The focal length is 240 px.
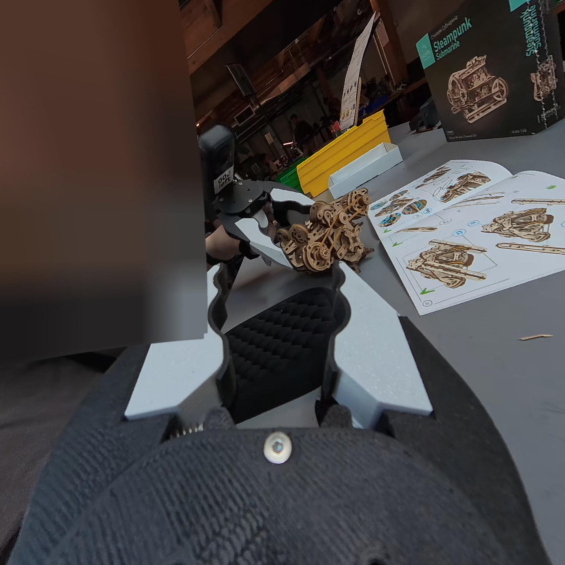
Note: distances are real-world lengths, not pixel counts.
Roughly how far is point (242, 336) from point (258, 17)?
5.894m

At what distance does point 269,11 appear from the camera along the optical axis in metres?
3.965

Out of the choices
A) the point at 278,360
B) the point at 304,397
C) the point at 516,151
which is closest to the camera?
the point at 304,397

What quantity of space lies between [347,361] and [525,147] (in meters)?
0.386

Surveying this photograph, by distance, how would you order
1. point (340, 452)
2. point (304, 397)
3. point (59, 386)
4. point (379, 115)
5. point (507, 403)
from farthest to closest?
point (379, 115) → point (59, 386) → point (304, 397) → point (507, 403) → point (340, 452)

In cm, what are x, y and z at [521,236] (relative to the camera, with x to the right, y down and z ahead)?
(17.8, -3.4, 17.7)

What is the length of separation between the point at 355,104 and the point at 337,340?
147.9cm

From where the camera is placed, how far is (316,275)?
0.327 meters

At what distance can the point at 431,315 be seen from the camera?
6.77 inches

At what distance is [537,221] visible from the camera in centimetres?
17.8

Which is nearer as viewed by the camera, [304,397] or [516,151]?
[304,397]

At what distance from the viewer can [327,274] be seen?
0.315 meters

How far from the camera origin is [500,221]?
197 mm

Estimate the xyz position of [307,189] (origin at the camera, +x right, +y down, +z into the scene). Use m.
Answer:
(0.082, -0.296, 0.759)

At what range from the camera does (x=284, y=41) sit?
425.3 centimetres

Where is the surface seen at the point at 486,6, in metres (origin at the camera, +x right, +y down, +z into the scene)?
(0.224, -0.304, 0.261)

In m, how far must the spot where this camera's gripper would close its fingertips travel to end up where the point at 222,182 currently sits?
0.227

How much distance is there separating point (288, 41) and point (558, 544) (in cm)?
607.7

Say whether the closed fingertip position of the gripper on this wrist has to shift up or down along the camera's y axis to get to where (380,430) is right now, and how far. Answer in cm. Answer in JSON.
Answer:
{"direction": "down", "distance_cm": 5.2}

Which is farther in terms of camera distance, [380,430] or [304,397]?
[304,397]

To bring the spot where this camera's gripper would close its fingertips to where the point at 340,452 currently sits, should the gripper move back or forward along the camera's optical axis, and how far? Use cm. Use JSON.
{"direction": "back", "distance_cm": 10.4}

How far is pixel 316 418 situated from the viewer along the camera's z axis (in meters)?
0.160

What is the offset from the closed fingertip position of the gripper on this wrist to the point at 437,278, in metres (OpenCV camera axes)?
(0.129, 0.010, 0.041)

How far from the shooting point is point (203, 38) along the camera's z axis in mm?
4087

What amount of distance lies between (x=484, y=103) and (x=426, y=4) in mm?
7105

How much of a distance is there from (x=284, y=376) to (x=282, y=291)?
0.578 feet

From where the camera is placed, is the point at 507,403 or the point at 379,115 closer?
the point at 507,403
